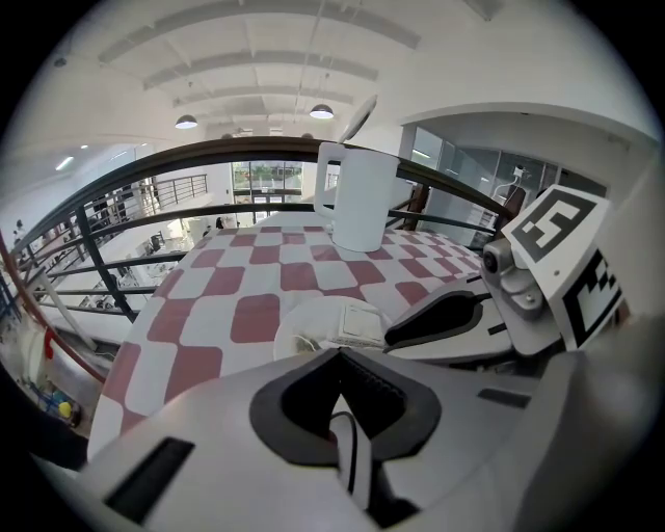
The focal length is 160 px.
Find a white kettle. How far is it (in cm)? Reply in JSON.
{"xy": [363, 197], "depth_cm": 32.7}
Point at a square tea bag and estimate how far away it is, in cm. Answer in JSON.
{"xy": [358, 324], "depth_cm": 16.5}
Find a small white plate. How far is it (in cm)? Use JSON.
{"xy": [294, 318], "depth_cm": 18.6}
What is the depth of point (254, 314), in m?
0.20
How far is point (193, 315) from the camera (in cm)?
17.4
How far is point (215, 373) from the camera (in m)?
0.12
